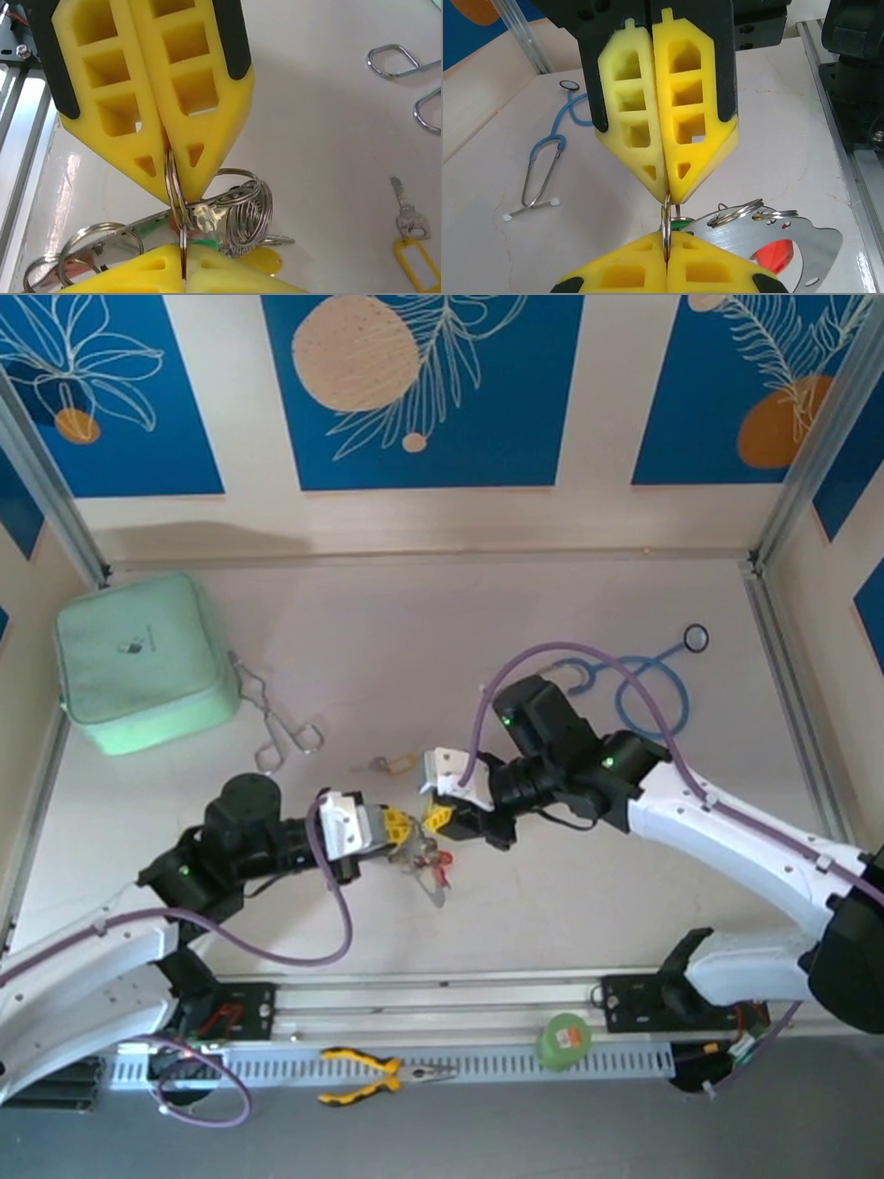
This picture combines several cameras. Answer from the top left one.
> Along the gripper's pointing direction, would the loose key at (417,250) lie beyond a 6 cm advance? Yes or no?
Yes
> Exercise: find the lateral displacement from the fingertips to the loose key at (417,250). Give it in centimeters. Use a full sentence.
Seen from the wrist camera, the loose key at (417,250) is offset from the fingertips by 17.7 cm right.
